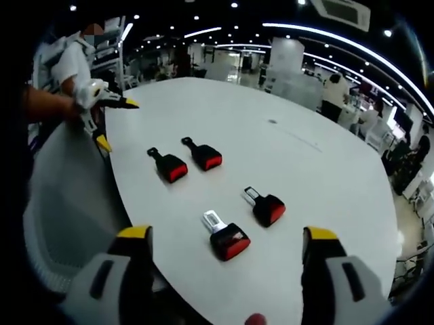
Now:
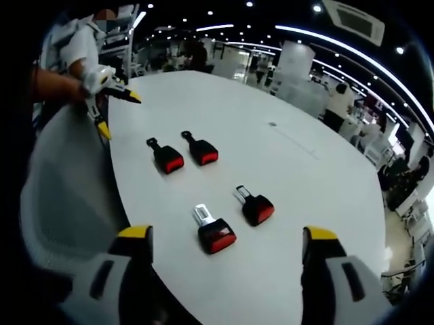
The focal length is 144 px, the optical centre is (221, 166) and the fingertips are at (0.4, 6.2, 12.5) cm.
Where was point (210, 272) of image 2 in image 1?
[227, 279]
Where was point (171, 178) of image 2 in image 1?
[176, 186]
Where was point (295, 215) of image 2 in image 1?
[305, 211]
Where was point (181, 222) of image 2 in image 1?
[191, 230]
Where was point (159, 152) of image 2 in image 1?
[161, 161]
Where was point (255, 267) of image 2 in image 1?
[272, 269]
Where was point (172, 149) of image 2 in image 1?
[174, 157]
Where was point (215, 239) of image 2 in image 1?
[229, 245]
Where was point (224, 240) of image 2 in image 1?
[238, 245]
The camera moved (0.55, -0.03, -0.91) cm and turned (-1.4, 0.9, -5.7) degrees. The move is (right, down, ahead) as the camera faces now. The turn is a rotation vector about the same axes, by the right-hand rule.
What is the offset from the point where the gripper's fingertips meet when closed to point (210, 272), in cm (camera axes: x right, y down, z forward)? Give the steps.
Match in image 1: (227, 279)
Lens distortion: too large to triangulate
Estimated depth ≈ 17.5 cm
Right of the camera ≈ -1.6 cm
Down from the camera ≈ 16.3 cm
From the fingertips = (right, down, depth) - fingertips = (-1.6, 16.3, 17.5) - (0.4, 6.2, 12.5) = (-2.0, 10.1, 5.0) cm
Between the fingers? no
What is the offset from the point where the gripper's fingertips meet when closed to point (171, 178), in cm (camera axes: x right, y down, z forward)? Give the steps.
Match in image 1: (176, 186)
Lens distortion: small
Corrected for the turn = (176, 186) rotated by (1.4, -0.9, 5.7) degrees = (172, 178)
Disparity in x = 172 - 171 = 1 px, too small to triangulate
Estimated depth ≈ 29.6 cm
Right of the camera ≈ -10.6 cm
Down from the camera ≈ 2.7 cm
From the fingertips = (right, down, depth) - fingertips = (-10.6, 2.7, 29.6) - (0.4, 6.2, 12.5) = (-11.0, -3.5, 17.1) cm
Between the fingers? no
